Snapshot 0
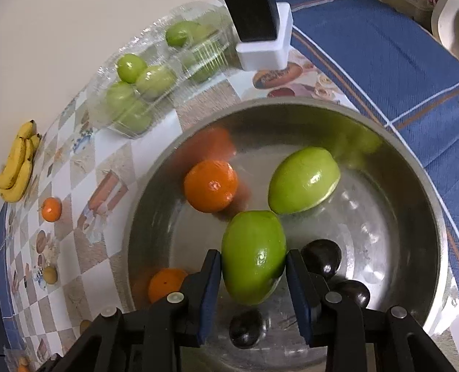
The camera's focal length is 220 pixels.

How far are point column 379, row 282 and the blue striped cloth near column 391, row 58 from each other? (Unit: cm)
approx. 22.5 centimetres

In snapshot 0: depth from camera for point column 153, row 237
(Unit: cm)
approx. 17.6 centimetres

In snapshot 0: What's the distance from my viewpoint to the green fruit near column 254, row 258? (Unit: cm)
approx. 10.1 centimetres

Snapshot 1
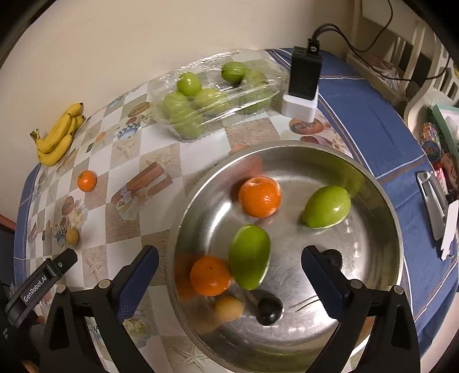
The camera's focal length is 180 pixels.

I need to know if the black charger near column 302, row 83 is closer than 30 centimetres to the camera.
yes

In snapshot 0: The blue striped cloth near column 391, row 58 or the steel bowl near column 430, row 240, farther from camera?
the blue striped cloth

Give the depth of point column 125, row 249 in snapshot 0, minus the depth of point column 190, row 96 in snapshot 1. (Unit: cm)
-6.2 centimetres

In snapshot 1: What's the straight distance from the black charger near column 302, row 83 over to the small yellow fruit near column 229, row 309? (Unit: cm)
approx. 25.8 centimetres

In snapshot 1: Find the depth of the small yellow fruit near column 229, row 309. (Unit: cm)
approx. 13.0 centimetres

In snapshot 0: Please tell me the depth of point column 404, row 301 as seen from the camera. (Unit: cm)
approx. 9.9 centimetres

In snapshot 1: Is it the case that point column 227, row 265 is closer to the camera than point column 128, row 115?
yes

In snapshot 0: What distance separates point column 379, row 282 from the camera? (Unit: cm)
approx. 11.8 centimetres

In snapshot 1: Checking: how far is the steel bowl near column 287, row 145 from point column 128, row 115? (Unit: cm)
approx. 31.0 centimetres

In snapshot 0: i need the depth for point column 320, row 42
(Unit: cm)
approx. 20.0 centimetres

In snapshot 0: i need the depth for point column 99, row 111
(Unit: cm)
approx. 23.1 centimetres

